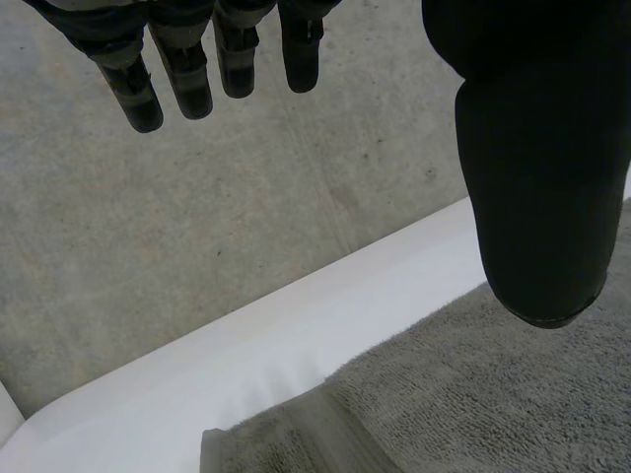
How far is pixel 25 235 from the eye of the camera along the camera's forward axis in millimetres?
560

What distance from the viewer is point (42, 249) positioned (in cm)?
56.8

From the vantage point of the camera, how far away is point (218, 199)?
0.634m

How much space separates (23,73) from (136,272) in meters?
0.323

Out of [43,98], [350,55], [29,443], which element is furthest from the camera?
[350,55]

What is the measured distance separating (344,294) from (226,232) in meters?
0.230

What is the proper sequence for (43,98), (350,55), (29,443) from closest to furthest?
(29,443), (43,98), (350,55)

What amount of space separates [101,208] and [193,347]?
0.833ft

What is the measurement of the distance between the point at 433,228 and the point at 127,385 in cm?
52.7

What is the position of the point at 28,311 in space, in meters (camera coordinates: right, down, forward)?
(-0.428, 0.107, 0.569)

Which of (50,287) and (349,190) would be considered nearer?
(50,287)

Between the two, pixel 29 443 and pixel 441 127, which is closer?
pixel 29 443

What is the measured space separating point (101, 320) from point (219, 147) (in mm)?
330

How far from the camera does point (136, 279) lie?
0.607m

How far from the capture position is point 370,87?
695 mm

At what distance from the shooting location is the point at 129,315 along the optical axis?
23.95 inches

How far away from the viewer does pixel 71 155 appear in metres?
0.569

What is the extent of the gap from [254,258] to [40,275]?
318 millimetres

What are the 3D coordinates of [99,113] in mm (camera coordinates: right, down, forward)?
(-326, -189, 575)

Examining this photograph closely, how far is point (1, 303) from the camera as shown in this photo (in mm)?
558

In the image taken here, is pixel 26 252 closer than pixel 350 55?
Yes

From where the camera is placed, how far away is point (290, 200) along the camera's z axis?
0.669 metres

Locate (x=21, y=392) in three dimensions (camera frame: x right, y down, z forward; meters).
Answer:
(-0.442, 0.229, 0.574)
